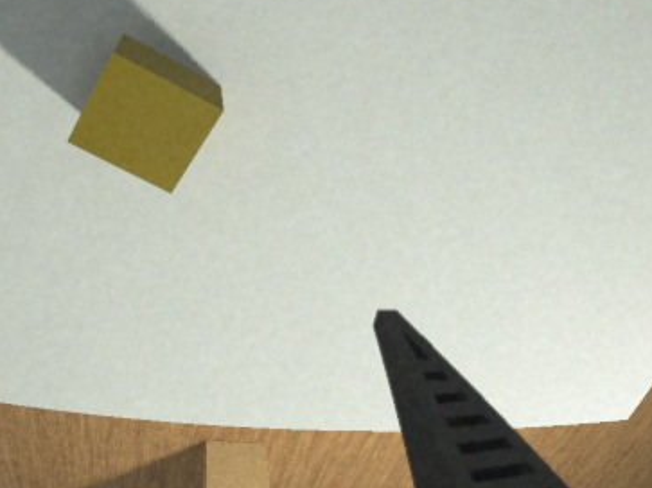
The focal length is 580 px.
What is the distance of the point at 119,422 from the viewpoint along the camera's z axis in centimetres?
174.4

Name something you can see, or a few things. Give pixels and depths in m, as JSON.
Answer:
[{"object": "block", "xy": [148, 115], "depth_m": 0.232}]

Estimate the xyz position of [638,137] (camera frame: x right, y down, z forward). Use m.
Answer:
(0.201, -0.064, 0.329)

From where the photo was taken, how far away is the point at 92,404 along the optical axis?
0.370m

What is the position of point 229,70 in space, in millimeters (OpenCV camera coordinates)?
(-44, -82, 263)

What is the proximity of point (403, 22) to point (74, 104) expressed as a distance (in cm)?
16.5

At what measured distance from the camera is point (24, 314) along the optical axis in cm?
31.8

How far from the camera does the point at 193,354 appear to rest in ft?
1.173

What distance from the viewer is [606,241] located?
14.57 inches

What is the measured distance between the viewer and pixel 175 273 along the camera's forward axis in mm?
321

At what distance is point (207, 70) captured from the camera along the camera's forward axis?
0.857 ft

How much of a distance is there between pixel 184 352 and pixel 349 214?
0.451 ft

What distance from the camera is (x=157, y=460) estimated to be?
6.174 feet
